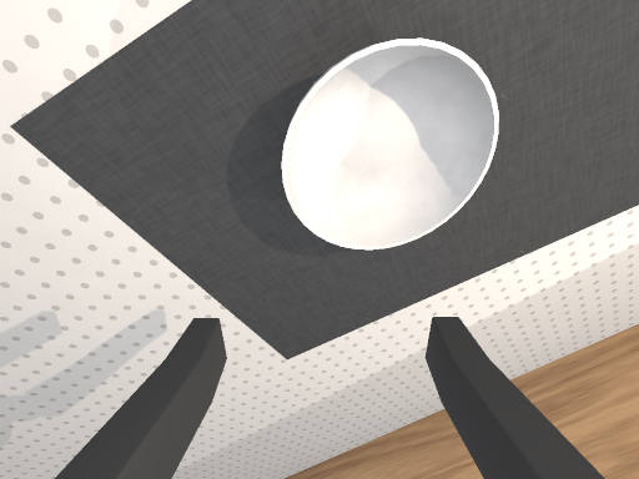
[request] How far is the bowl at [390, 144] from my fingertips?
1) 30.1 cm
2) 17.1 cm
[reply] 2)
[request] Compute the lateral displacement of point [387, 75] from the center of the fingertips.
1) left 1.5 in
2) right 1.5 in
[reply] 2)
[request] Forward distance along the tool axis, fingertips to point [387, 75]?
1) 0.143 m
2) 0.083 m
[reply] 1)
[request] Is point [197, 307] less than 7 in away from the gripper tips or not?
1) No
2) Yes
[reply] 1)
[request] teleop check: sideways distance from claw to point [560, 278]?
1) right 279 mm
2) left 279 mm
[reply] 1)
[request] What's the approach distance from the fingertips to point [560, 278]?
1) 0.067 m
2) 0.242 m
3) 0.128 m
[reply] 2)
